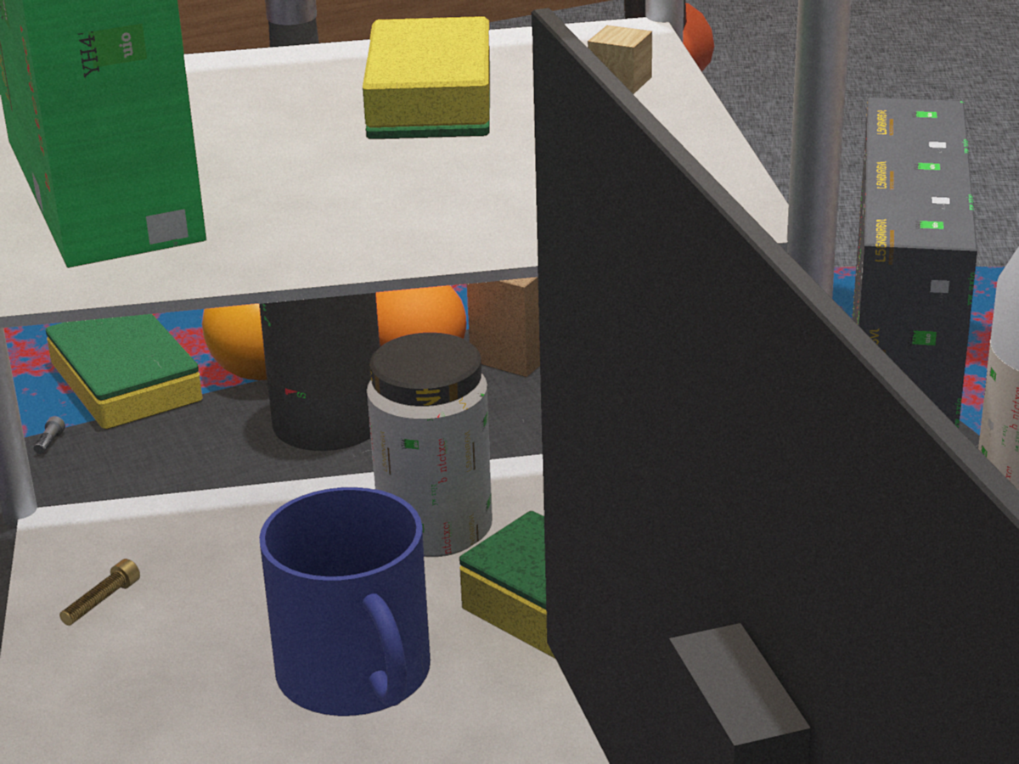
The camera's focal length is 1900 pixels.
Measured from the camera, the surface at 303,502 is 103.0 cm away.
Straight-line distance, the surface at 926,440 to the surface at 796,562: 10.8 cm.
Of the sponge seen at 427,79 and the jar seen at 433,436, the camera is farther from the jar.
From the camera's viewpoint, the closer of the surface at 285,115 and the surface at 796,562 is the surface at 796,562.
The camera is separated from the cube seen at 625,53 by 97.8 cm.
Looking at the surface at 780,160 and the surface at 289,301, the camera sits closer to the surface at 289,301.
